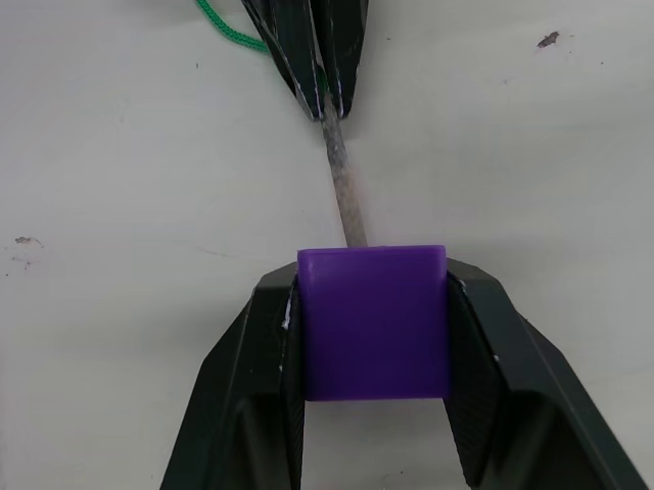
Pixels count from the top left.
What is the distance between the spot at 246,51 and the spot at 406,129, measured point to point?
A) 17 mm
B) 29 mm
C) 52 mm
C) 52 mm
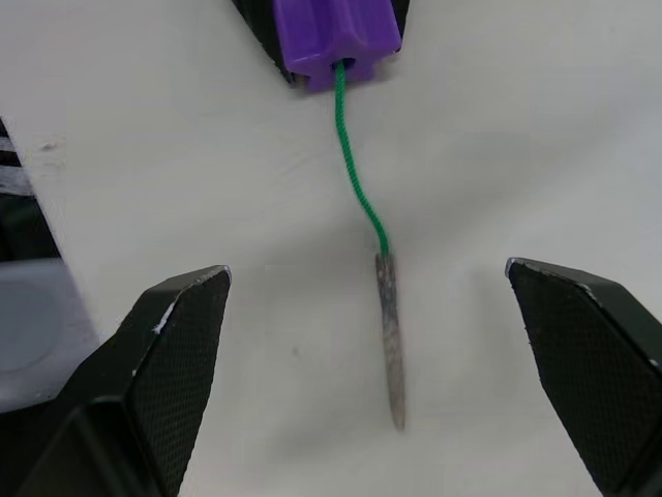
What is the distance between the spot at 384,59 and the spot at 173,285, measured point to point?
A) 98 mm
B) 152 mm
A) 98 mm
